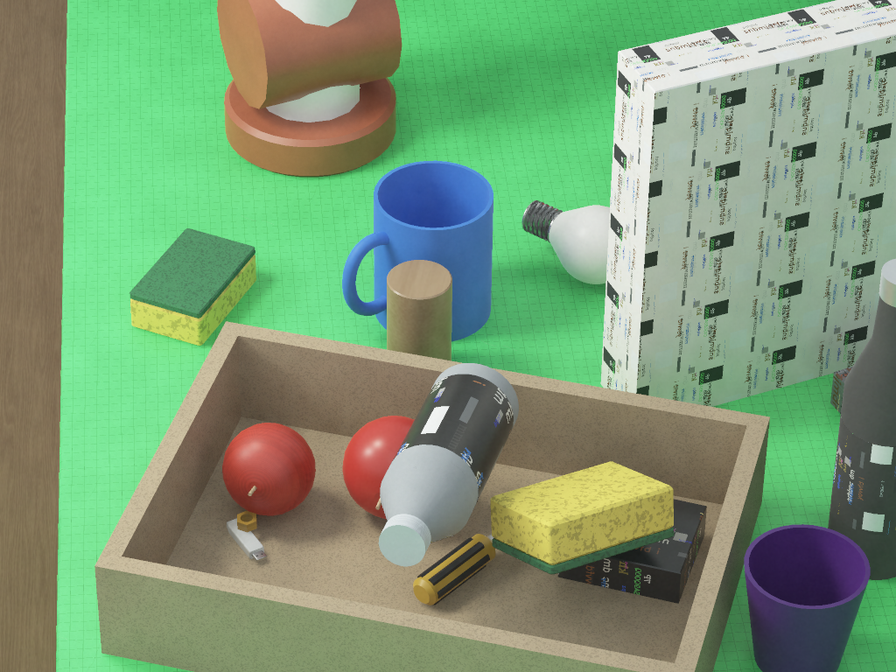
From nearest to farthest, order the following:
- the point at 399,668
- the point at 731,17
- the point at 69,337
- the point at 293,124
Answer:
the point at 399,668, the point at 69,337, the point at 293,124, the point at 731,17

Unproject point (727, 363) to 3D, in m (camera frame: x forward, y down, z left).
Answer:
(2.164, 0.019, -0.195)

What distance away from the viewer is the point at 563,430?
2095mm

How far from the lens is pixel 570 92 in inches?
98.38

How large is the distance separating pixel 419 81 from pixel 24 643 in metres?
0.94

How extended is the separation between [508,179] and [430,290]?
27.4cm

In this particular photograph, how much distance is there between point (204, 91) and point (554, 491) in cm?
64.2

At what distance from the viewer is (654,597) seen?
79.57 inches

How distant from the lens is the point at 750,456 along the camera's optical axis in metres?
2.03

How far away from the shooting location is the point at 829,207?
2.12 metres

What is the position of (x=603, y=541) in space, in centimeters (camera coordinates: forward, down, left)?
(196.4, 13.0, -9.8)

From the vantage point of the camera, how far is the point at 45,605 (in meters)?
3.22

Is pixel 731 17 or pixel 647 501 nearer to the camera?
pixel 647 501

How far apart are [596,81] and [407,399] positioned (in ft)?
1.61

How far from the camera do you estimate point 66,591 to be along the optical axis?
2.03 m

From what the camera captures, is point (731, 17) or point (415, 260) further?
point (731, 17)

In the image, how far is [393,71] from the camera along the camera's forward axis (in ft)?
7.87
